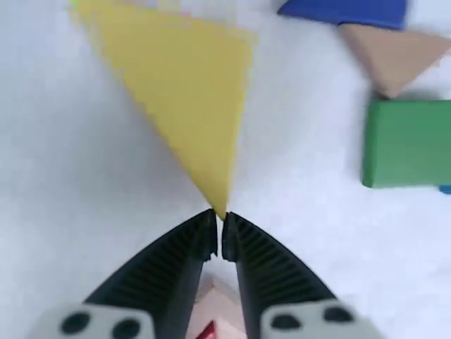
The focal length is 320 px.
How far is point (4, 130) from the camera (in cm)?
12.7
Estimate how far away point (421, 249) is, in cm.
16.5
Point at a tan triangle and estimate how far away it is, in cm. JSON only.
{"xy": [399, 52], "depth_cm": 13.8}
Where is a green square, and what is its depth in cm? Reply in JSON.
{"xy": [406, 143], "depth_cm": 14.8}
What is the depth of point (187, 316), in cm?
10.5
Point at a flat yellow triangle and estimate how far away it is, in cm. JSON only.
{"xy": [184, 84], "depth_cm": 12.7}
